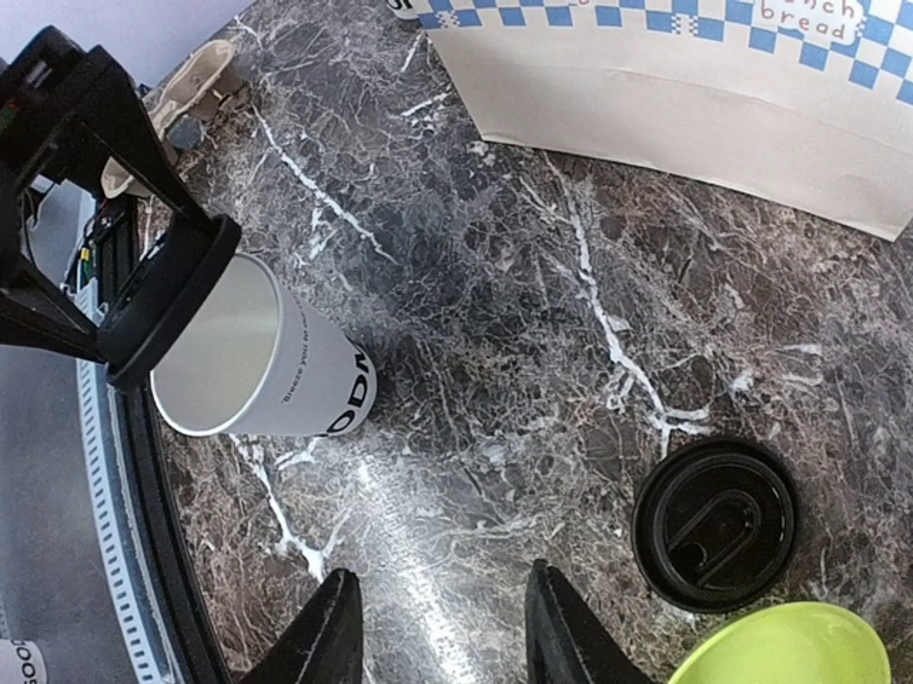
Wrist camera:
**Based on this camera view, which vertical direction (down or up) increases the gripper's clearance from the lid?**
Down

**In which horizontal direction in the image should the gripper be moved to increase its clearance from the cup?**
Right

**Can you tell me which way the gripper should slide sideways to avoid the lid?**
Right

